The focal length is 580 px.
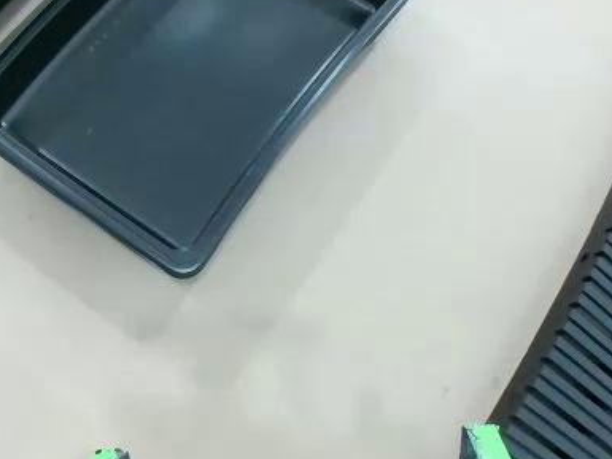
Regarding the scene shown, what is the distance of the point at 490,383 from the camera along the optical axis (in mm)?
258

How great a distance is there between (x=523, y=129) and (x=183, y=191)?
0.590 feet

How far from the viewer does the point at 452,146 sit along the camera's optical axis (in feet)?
0.933

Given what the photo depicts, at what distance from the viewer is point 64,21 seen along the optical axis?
25.1 centimetres

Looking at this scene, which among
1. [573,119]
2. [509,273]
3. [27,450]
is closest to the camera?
[27,450]

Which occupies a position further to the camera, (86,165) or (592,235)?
(592,235)

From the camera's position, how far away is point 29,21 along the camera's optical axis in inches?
9.27

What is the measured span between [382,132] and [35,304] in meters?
0.181

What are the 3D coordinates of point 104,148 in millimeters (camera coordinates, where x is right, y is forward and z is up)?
(-92, 254, 39)

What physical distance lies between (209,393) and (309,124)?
13.3 centimetres

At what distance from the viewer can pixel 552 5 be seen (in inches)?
12.71

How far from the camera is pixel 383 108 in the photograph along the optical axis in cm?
28.3

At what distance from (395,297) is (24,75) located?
0.205 meters

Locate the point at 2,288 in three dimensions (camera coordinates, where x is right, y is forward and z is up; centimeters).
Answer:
(-13.7, 23.4, -2.3)

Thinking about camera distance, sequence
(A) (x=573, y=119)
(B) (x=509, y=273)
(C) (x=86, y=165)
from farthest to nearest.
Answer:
(A) (x=573, y=119) → (B) (x=509, y=273) → (C) (x=86, y=165)

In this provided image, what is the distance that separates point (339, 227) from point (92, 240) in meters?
0.112

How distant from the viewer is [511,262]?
27.5 centimetres

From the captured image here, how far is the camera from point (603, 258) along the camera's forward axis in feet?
0.864

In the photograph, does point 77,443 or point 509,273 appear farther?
point 509,273

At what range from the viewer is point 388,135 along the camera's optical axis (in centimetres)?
28.0

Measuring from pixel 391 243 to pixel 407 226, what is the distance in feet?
0.039

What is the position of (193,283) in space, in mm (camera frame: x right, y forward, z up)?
(-49, 248, -23)

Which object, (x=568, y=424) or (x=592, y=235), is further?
(x=592, y=235)
